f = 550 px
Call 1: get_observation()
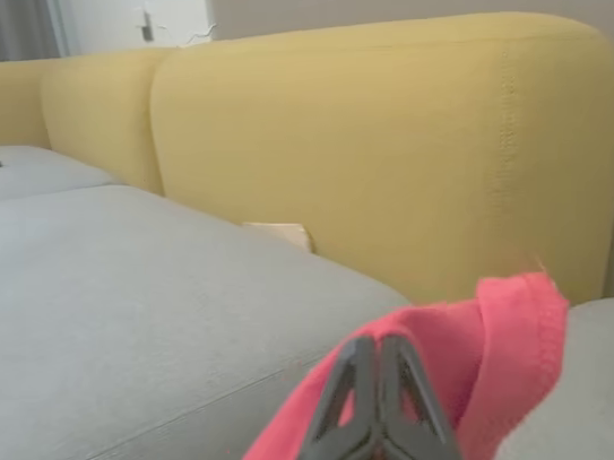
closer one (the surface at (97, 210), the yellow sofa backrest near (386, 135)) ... the yellow sofa backrest near (386, 135)
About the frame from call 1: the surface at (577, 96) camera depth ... 0.676 m
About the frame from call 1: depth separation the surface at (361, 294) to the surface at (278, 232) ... 0.316 m
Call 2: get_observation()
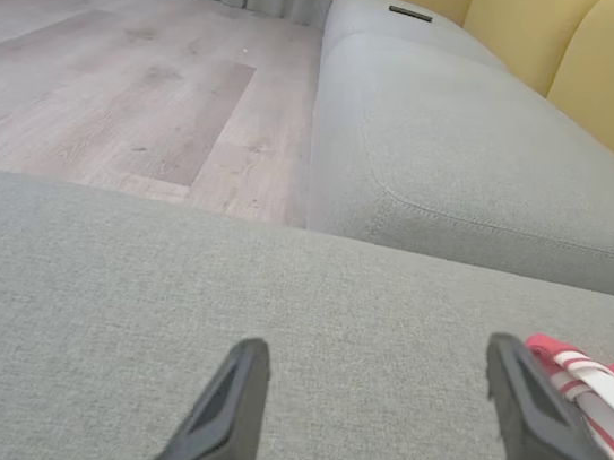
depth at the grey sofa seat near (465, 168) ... 0.678 m
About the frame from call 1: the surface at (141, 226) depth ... 1.034 m
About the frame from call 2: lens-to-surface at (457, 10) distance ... 2.673 m
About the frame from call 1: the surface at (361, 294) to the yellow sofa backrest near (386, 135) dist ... 0.225 m
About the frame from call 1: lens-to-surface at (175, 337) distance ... 0.617 m
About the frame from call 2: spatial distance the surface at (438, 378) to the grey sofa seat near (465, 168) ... 0.451 m
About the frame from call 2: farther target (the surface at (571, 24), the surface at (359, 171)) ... the surface at (571, 24)
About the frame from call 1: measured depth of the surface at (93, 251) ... 0.894 m
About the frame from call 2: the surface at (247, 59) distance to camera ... 2.469 m
